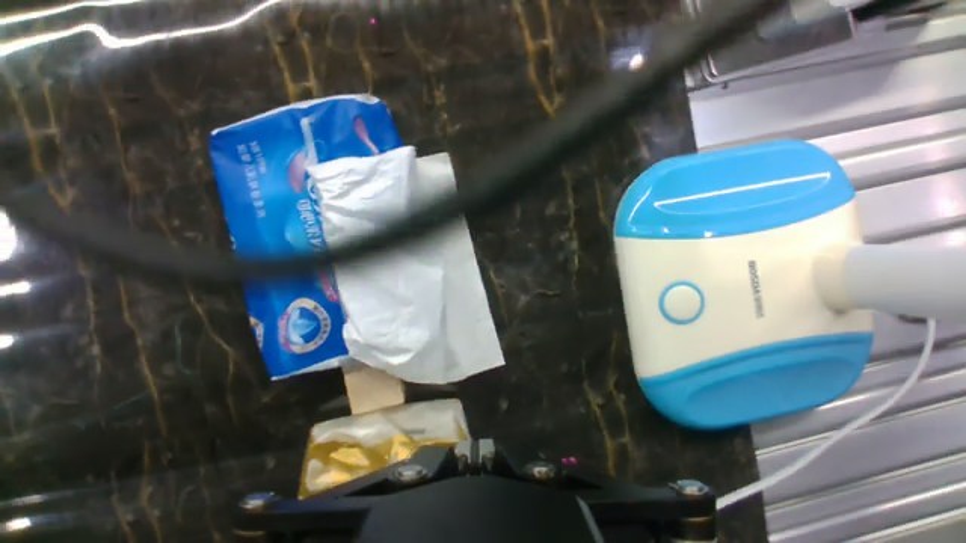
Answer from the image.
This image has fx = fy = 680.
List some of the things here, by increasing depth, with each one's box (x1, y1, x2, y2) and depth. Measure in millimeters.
blue tissue pack: [210, 95, 401, 379]; 375 mm
white tissue: [308, 146, 504, 383]; 379 mm
blue and white lamp: [616, 142, 872, 428]; 415 mm

